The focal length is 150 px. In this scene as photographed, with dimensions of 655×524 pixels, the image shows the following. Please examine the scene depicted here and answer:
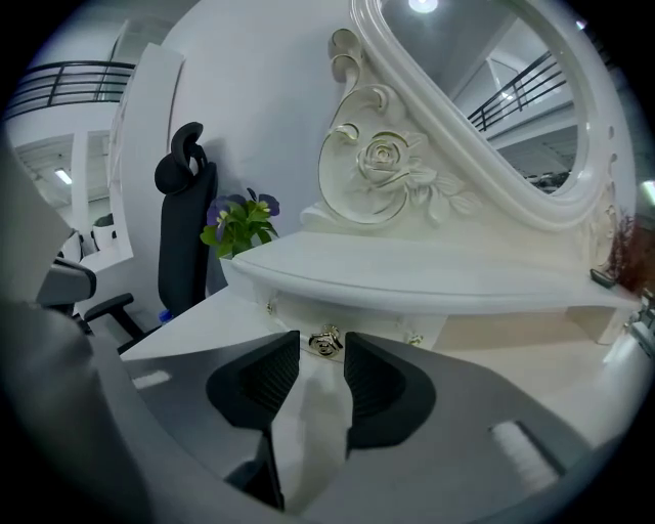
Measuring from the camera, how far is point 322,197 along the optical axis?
0.649ft

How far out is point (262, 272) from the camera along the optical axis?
0.107 meters

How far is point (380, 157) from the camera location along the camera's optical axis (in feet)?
0.484

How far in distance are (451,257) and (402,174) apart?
102mm

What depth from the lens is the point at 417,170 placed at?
14.9 centimetres

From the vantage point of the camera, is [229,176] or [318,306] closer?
[318,306]

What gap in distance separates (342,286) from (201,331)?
0.623 ft

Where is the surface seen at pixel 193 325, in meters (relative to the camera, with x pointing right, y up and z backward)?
(-0.171, -0.087, -0.155)

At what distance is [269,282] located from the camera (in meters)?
0.104

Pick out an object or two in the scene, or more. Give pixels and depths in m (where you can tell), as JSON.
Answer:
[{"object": "carved rose", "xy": [381, 156], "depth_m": 0.147}, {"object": "drawer", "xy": [342, 319], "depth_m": 0.107}, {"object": "oval mirror", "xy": [491, 93]}]

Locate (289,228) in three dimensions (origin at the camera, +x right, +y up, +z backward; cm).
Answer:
(-8.0, 6.5, -32.7)

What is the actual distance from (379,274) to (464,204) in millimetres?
159

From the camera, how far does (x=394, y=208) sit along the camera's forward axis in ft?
0.575

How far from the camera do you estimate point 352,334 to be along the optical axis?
0.315 ft

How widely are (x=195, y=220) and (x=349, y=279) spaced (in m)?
0.344

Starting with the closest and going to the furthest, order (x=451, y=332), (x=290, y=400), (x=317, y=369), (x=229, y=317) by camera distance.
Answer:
(x=290, y=400) < (x=317, y=369) < (x=451, y=332) < (x=229, y=317)

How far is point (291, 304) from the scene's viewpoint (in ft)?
0.379

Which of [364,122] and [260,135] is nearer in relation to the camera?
[364,122]
